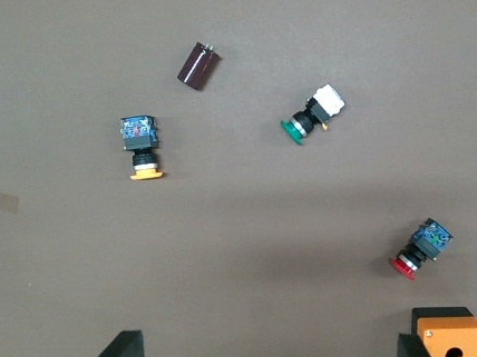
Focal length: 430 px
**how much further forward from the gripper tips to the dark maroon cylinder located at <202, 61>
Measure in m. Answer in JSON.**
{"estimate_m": 0.376}

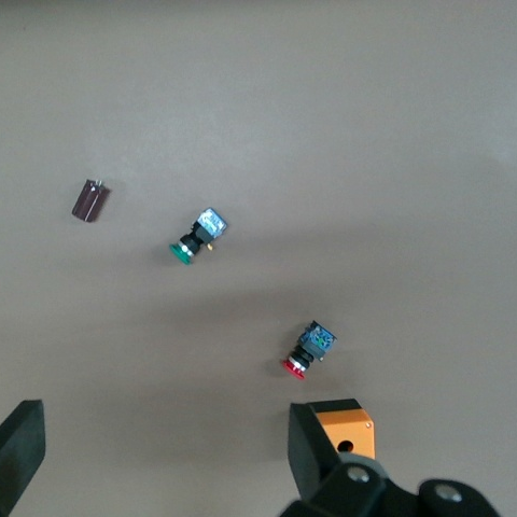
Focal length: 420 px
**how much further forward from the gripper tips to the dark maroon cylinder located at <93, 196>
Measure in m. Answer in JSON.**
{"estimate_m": 0.397}

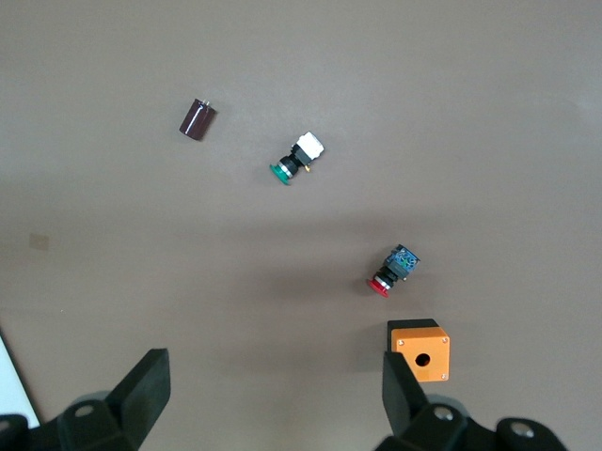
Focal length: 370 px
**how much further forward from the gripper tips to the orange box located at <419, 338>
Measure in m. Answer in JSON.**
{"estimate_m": 0.348}

